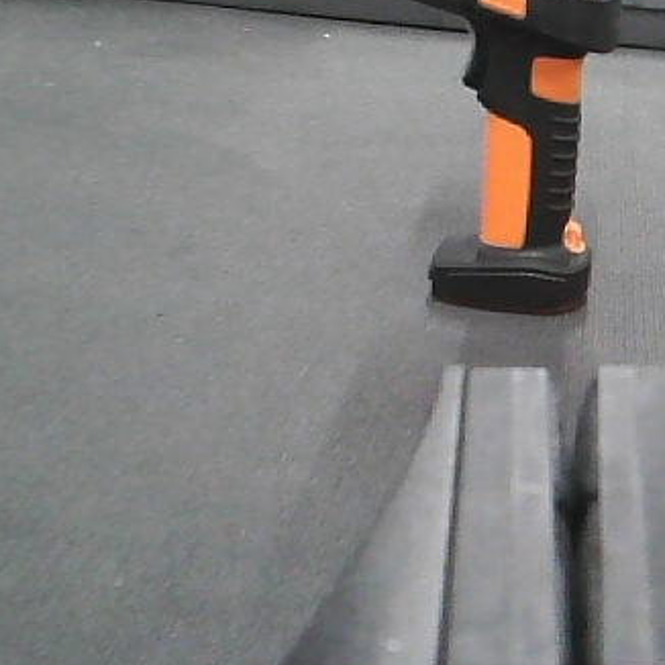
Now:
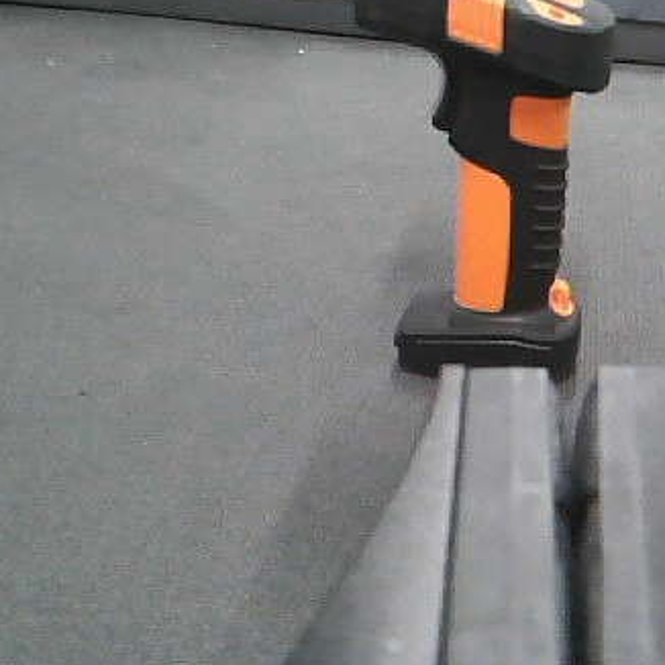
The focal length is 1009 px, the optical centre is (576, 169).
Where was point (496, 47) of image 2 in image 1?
[521, 13]
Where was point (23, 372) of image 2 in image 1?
[107, 297]
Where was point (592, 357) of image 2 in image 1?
[601, 293]
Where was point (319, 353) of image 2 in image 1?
[361, 286]
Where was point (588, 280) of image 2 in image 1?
[597, 230]
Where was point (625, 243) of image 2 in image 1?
[630, 201]
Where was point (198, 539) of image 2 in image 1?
[270, 423]
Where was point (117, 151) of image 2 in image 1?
[167, 121]
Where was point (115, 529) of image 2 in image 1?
[199, 415]
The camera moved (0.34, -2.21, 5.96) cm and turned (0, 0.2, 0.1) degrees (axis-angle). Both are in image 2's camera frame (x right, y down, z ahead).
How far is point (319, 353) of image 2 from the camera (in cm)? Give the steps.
Same point in image 1: (361, 286)
Lens distortion: small
Corrected for the turn = (361, 286) rotated by (0, -0.2, -0.1) degrees = (358, 286)
Shift in y = 286 - 353 = -67 px
Pixels from centre = 286 - 169 = 117 px
Depth = (focal length * move down - pixels from centre * move ahead) / shift = (1009 * (-2.21) - 117 * 5.96) / (-67) = (-2229.89 - 697.32) / (-67) = -2927.21 / (-67) = 43.7 cm
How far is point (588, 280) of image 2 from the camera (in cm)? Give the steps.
Same point in image 1: (597, 230)
Lens distortion: small
Corrected for the turn = (597, 230) rotated by (0, -0.2, -0.1) degrees = (594, 230)
Shift in y = 230 - 280 = -50 px
Pixels from centre = 230 - 169 = 61 px
Depth = (focal length * move down - pixels from centre * move ahead) / shift = (1009 * (-2.21) - 61 * 5.96) / (-50) = (-2229.89 - 363.56) / (-50) = -2593.45 / (-50) = 51.9 cm
